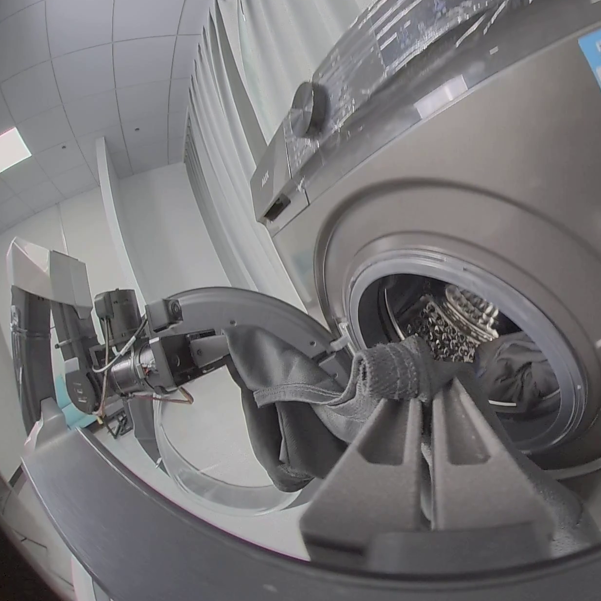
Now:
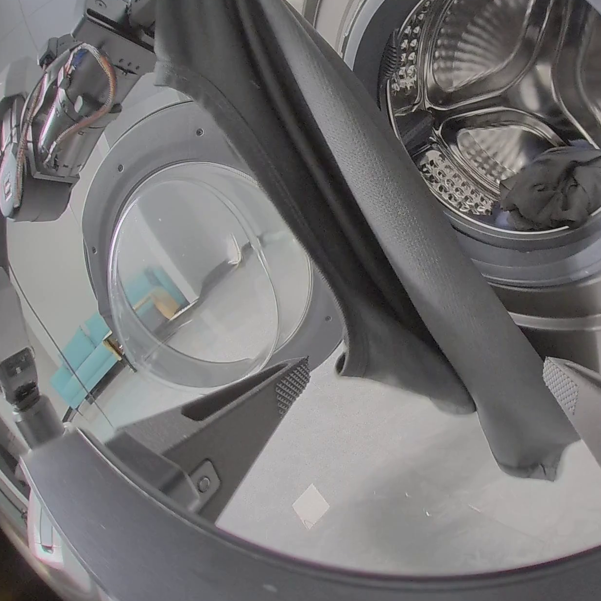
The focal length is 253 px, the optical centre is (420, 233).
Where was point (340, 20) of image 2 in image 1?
[347, 261]
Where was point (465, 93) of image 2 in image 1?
hidden
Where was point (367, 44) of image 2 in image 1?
[369, 287]
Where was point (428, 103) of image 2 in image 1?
hidden
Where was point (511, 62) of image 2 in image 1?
hidden
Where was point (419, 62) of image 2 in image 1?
hidden
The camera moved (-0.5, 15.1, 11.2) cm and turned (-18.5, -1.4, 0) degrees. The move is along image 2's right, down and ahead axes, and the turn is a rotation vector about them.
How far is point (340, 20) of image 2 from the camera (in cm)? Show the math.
In image 1: (347, 261)
Lens distortion: too large to triangulate
Depth ≈ 20.5 cm
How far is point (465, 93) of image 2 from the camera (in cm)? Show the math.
In image 1: hidden, so can't triangulate
Depth ≈ 46.3 cm
